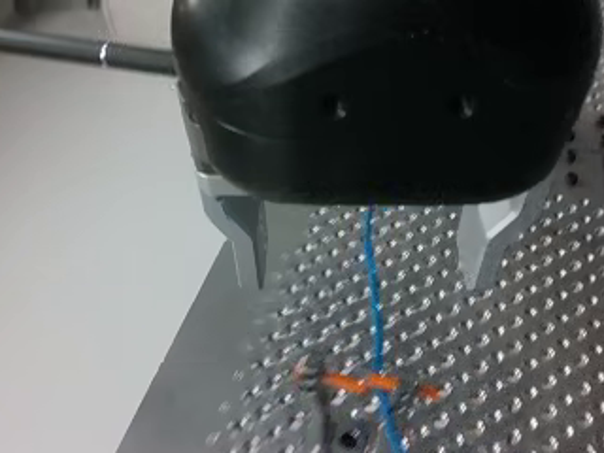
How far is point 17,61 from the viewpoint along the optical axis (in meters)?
1.964

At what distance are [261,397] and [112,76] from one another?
1.752m

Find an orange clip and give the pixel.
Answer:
[365,384]

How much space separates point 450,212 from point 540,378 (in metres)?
0.150

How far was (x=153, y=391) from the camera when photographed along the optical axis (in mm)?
343

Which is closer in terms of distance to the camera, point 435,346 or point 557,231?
point 435,346

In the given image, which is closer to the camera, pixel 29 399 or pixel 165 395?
pixel 165 395

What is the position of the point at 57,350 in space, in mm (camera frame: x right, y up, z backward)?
(-509, -258, -1212)

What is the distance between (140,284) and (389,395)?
3.538 feet

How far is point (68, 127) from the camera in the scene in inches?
67.32

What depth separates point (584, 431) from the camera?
31.4 cm

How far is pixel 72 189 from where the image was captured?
5.024 ft

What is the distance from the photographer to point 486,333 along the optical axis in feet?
1.190

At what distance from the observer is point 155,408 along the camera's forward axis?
1.098 ft

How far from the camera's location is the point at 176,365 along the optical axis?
14.00 inches

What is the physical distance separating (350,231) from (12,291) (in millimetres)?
1129

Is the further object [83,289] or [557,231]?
[83,289]

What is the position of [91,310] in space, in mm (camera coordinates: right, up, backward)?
(-463, -186, -1280)
